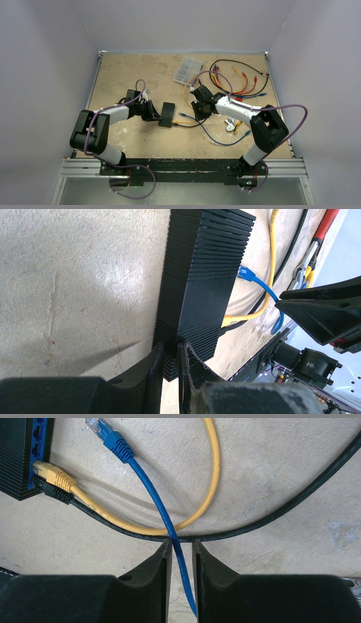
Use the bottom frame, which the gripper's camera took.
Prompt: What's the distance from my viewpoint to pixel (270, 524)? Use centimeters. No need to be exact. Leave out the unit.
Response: 16

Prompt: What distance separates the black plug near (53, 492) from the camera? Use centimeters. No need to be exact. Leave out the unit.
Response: 16

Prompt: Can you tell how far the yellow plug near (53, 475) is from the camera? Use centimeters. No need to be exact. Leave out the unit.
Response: 15

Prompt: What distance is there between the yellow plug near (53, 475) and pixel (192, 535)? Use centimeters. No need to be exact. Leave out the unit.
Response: 13

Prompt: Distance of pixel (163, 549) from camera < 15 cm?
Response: Yep

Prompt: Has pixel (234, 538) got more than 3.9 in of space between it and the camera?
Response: Yep

